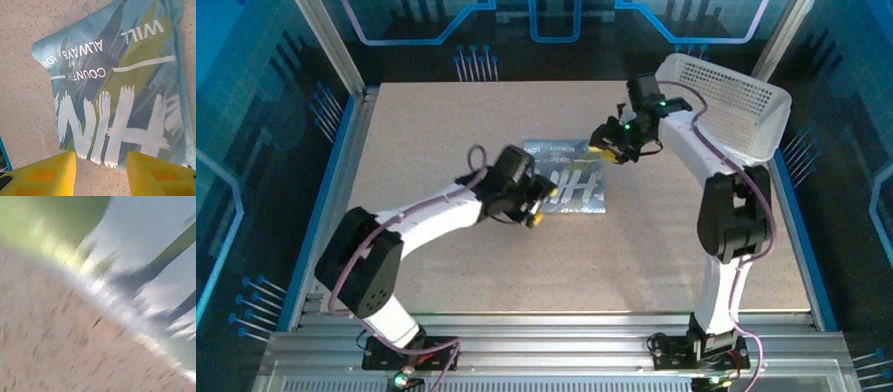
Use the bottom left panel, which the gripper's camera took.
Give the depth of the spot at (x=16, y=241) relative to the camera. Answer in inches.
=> about 5.2 inches
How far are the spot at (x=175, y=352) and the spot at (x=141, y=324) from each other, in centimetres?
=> about 3.0 centimetres
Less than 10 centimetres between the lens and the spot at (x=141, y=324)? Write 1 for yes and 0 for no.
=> 0
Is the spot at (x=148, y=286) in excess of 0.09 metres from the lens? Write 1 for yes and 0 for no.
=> 1
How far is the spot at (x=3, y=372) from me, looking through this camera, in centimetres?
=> about 15.9 centimetres
